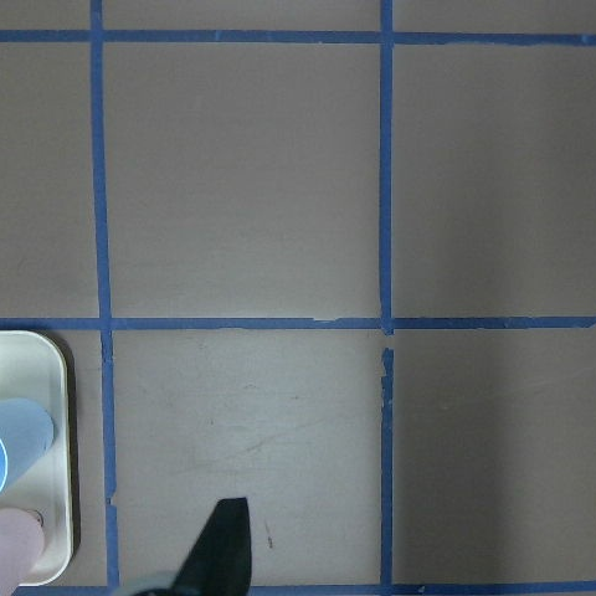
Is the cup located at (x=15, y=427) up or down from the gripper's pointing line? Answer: down
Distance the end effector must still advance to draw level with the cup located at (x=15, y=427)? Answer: 26.9 cm
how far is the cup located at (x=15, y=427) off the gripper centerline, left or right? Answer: left 29.1 cm
